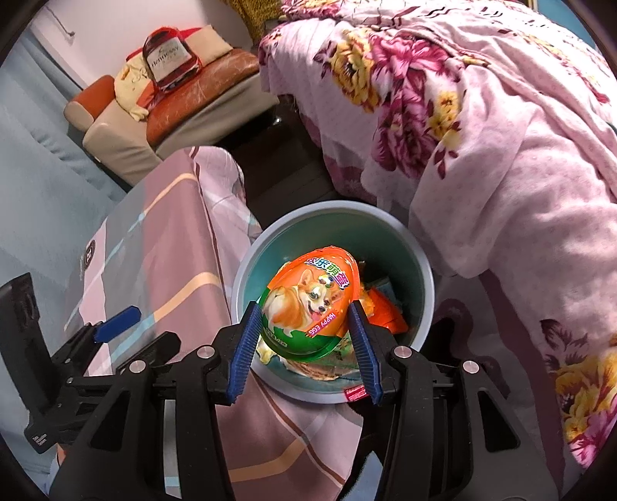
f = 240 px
Prompt: Of the two, the spot at pixel [271, 130] and the spot at pixel [196, 195], which is closest to the camera?
Response: The spot at pixel [196, 195]

Prompt: Give me the depth of the spot at pixel [289, 210].
Response: About 934 mm

Prompt: Which one is deeper in the image, the spot at pixel [496, 272] or the spot at pixel [263, 442]?
Response: The spot at pixel [496, 272]

Prompt: Need depth of the spot at pixel [292, 369] from the camera.
Response: About 268 mm

Prompt: What's the range from the camera to the spot at pixel [302, 381]?
Response: About 243 mm

